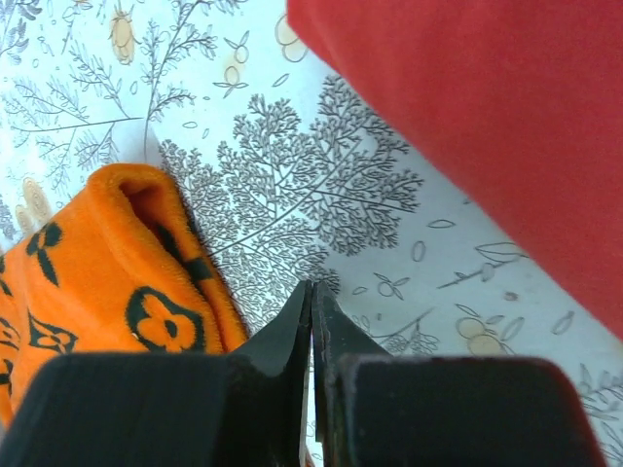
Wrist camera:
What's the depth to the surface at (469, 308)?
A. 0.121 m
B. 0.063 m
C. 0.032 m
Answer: A. 0.121 m
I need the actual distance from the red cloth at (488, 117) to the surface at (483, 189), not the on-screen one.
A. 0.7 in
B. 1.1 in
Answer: A. 0.7 in
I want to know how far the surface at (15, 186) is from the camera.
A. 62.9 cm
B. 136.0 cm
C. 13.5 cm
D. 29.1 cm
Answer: D. 29.1 cm
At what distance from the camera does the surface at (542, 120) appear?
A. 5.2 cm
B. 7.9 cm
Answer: B. 7.9 cm
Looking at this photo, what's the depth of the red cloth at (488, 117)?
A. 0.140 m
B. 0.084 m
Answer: B. 0.084 m
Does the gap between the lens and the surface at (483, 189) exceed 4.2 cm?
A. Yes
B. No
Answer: A. Yes
